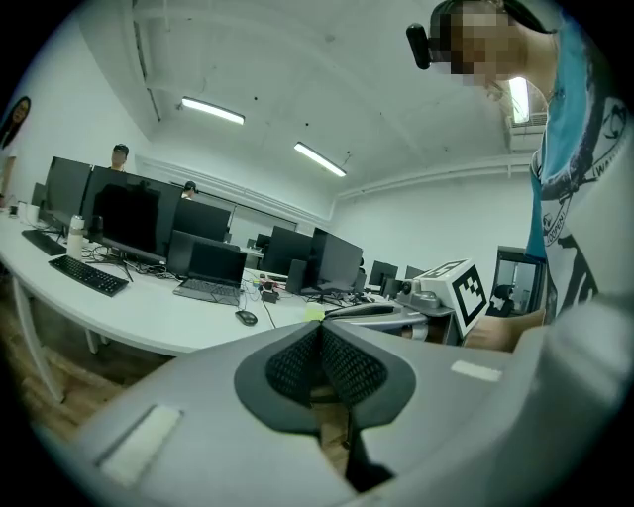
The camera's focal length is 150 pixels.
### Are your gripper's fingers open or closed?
They look closed or nearly closed, with their far tips together.

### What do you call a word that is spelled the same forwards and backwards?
It is called a palindrome.

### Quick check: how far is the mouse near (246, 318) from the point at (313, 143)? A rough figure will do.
Best guess: 3.4 meters.

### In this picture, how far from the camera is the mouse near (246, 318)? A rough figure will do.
0.5 meters from the camera.

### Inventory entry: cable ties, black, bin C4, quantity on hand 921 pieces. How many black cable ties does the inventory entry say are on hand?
921 pieces

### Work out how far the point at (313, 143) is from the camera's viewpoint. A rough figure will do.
I'd estimate 2.7 meters.

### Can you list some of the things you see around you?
Monitors, a laptop, keyboard, mouse, bottle, desks, people and ceiling lights.

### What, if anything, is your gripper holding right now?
My gripper isn't holding anything that I can see.

